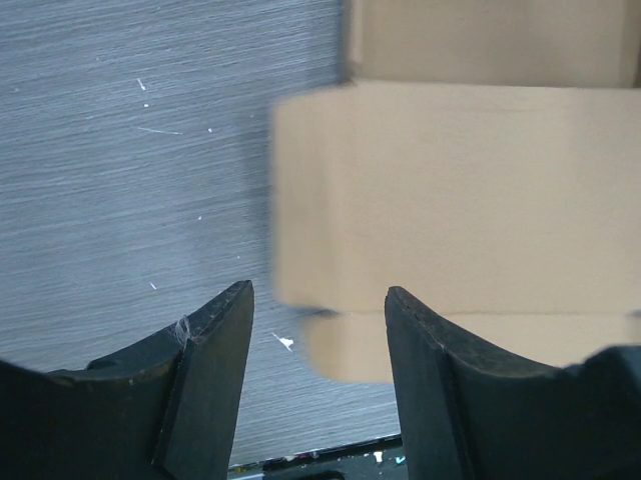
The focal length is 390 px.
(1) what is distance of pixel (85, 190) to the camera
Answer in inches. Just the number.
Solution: 12.7
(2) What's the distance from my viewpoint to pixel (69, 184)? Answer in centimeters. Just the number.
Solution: 32.1
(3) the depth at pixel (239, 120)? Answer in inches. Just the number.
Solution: 12.7
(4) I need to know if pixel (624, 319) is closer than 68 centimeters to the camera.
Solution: Yes
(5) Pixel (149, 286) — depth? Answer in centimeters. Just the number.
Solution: 32.7
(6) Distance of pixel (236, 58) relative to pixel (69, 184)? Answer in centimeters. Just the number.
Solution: 17.3
